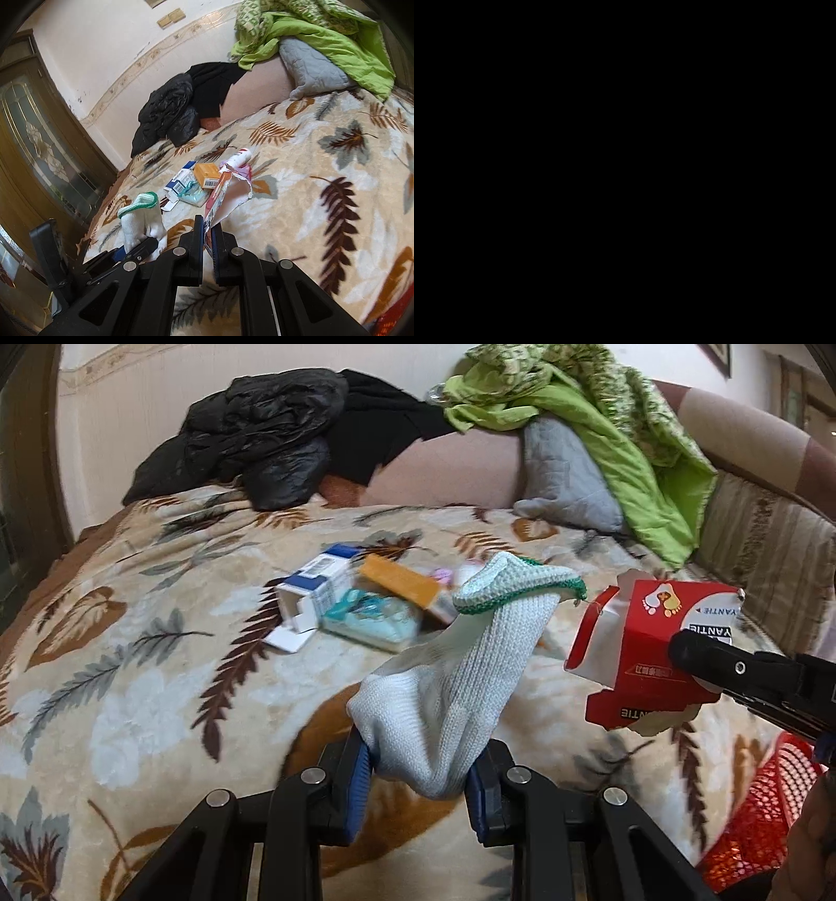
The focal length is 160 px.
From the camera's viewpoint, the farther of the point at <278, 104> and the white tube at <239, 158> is the point at <278, 104>.
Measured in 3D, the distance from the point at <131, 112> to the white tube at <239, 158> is 98.8 cm.
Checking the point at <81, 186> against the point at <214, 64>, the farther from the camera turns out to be the point at <81, 186>.
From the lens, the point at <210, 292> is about 16.8 cm away.
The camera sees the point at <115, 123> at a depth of 104.8 cm.
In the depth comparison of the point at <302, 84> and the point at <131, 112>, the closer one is the point at <302, 84>.
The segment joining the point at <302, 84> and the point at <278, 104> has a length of 13.7 cm.
